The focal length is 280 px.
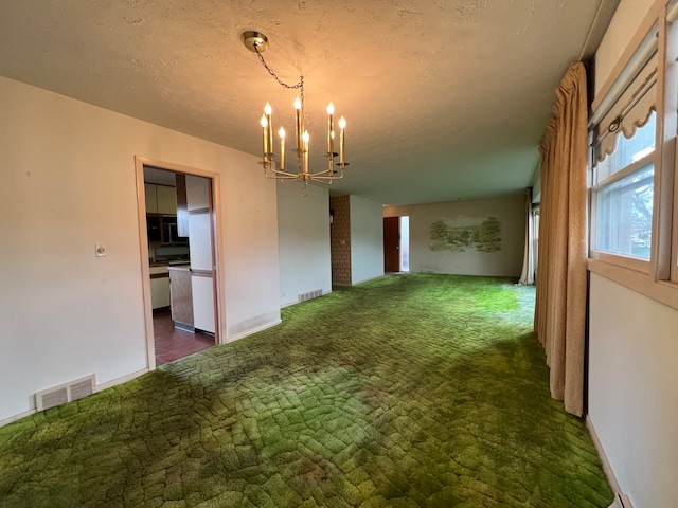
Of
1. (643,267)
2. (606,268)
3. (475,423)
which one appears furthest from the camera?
(475,423)

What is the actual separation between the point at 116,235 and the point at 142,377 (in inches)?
52.2

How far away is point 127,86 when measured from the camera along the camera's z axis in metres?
2.04

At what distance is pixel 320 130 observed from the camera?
9.85ft

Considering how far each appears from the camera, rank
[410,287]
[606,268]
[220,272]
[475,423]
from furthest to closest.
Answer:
[410,287]
[220,272]
[475,423]
[606,268]

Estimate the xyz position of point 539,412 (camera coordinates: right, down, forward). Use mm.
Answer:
(1389, 1096, 1950)

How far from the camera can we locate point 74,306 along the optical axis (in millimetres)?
2266

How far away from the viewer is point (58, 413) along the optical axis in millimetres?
2068

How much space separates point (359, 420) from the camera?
192 cm

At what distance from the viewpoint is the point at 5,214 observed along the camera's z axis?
1.94m

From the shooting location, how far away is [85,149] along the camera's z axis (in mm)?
2303

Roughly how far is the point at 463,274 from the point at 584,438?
753 cm

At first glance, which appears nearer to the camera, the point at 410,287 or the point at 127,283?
the point at 127,283

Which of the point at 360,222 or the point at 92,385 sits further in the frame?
the point at 360,222

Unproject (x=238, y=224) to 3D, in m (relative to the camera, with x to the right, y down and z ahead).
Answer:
(-1.28, -0.37, 3.60)

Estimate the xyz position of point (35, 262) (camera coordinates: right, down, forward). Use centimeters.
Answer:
(-223, 7, 207)

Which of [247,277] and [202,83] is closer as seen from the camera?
[202,83]

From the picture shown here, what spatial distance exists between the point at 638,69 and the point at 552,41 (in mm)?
563

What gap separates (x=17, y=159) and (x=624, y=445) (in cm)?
395

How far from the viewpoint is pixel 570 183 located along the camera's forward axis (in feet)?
6.14

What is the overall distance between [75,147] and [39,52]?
76 centimetres

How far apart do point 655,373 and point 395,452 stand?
4.07 feet

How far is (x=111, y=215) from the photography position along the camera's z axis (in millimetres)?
2467
